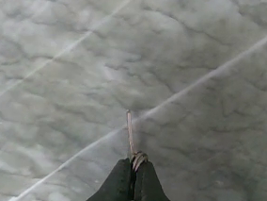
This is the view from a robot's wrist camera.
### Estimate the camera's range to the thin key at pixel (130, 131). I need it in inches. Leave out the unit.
6.2

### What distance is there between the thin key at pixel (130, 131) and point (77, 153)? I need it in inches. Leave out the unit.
1.0

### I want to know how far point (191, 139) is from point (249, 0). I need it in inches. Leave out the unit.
2.4

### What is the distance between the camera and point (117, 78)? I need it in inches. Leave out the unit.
5.9

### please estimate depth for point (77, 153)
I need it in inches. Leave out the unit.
6.3

